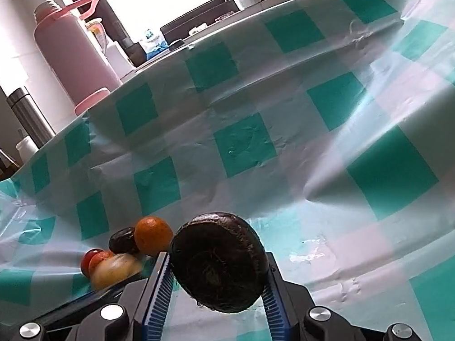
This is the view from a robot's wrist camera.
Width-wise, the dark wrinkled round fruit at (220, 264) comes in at 41 millimetres.
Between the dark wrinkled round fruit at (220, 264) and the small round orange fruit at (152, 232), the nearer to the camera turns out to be the dark wrinkled round fruit.
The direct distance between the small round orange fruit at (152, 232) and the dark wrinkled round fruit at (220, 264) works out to 179 millimetres.
